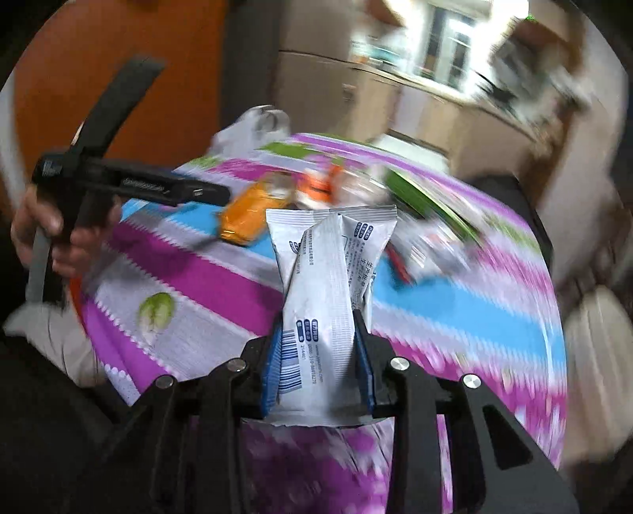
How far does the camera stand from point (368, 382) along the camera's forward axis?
7.2cm

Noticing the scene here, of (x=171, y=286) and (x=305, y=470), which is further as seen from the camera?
(x=171, y=286)

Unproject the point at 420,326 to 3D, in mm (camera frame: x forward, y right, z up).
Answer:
(187, 86, -53)

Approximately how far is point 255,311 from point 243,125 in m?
0.684

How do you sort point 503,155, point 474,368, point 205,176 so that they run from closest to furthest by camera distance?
point 474,368
point 205,176
point 503,155

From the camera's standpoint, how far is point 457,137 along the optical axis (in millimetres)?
1916

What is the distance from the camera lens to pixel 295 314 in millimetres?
108

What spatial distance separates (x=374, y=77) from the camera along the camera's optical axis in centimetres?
150.9

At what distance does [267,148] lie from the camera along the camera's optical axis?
1.385 ft

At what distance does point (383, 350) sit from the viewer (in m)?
0.089

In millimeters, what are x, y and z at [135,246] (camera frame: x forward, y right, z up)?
(209, -201, 19)

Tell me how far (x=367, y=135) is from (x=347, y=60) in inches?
48.06

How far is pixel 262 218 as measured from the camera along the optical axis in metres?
0.231

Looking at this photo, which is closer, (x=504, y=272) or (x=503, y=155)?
(x=504, y=272)

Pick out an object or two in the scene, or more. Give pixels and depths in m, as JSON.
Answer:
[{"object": "white wrapper", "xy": [320, 285], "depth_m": 0.118}]

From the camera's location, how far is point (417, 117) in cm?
251.2

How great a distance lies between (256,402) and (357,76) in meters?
1.847

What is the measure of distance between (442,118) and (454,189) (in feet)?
9.367
